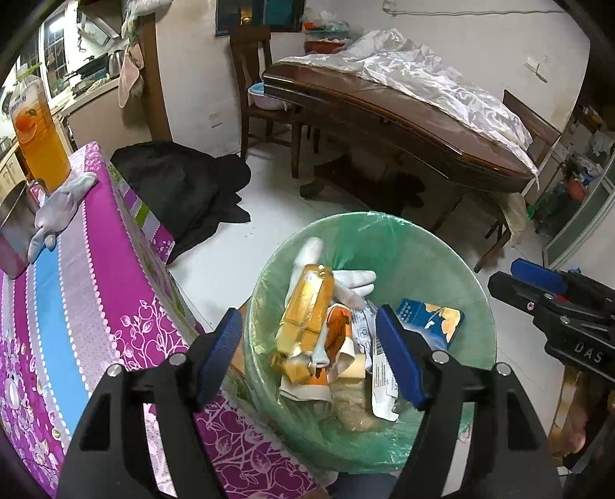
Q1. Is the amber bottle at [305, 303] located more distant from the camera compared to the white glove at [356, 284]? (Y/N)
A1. N

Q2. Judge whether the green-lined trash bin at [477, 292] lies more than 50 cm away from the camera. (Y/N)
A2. N

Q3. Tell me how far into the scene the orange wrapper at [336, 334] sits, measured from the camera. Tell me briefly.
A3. 23.3 cm or so.

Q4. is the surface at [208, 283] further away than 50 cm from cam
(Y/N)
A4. Y

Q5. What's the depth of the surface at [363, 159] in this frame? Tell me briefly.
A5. Looks like 108.8 cm.

